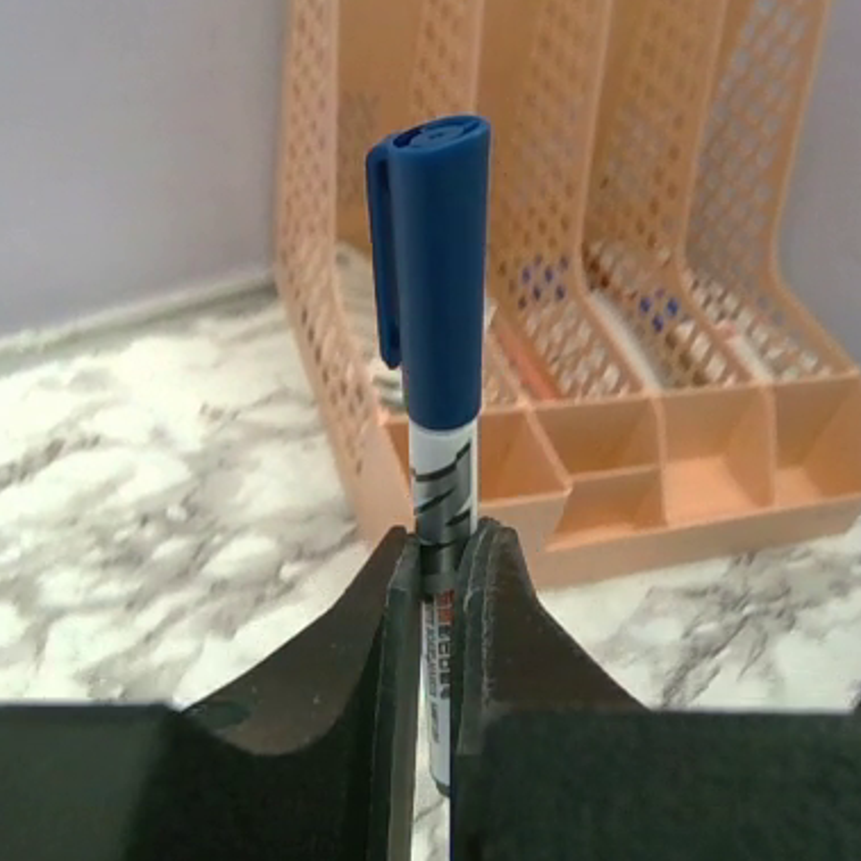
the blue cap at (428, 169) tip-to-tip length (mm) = 41
